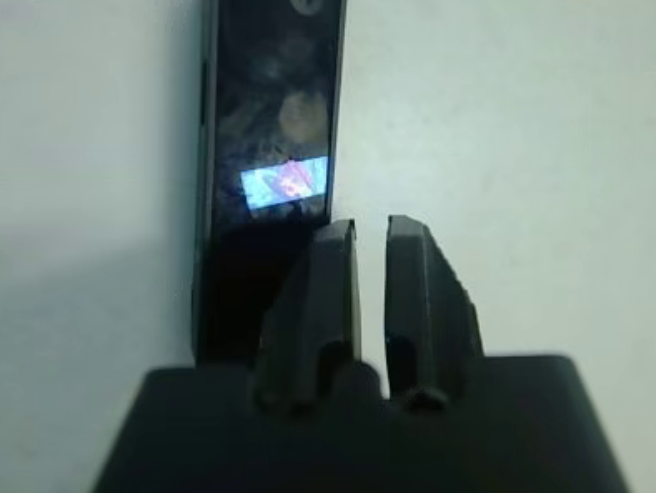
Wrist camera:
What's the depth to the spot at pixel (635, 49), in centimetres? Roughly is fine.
17

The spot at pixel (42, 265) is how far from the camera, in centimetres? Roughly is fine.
11

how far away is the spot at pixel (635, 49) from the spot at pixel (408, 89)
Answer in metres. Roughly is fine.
0.10

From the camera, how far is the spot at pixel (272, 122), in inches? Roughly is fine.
4

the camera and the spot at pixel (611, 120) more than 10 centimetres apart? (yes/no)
yes

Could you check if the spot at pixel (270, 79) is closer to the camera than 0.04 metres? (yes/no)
no

